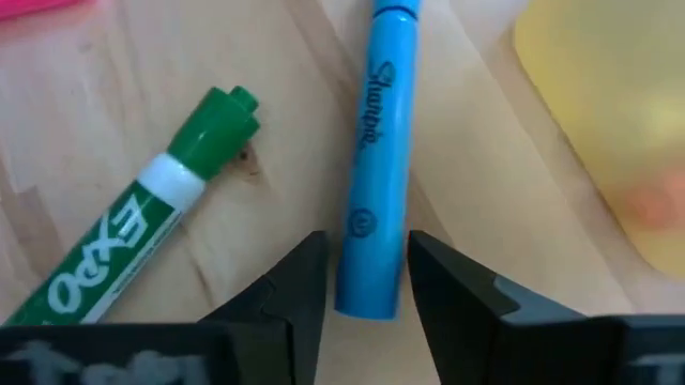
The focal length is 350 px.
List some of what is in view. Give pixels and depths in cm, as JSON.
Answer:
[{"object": "blue marker", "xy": [374, 183], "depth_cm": 9.7}]

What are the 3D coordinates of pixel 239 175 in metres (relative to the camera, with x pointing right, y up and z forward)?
(-0.032, 0.004, 0.110)

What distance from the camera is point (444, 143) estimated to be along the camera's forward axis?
117mm

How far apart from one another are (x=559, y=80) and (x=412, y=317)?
90 millimetres

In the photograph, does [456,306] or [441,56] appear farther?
[441,56]

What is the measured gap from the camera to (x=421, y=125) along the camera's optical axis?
11.7cm

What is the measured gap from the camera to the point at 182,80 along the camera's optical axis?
4.49 inches

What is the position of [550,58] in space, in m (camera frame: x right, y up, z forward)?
(0.068, 0.043, 0.113)

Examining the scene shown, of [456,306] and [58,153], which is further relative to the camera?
[58,153]

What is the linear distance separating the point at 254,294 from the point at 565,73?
0.11 metres

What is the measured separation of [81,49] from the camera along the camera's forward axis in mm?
113

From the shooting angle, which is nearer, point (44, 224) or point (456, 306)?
point (456, 306)

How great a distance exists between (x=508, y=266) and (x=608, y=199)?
0.140ft

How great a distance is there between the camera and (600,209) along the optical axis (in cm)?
11.7

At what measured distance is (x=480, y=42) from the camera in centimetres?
12.4

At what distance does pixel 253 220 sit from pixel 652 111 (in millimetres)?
113

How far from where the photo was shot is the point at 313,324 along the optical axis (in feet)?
0.26

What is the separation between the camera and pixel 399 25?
0.347 feet
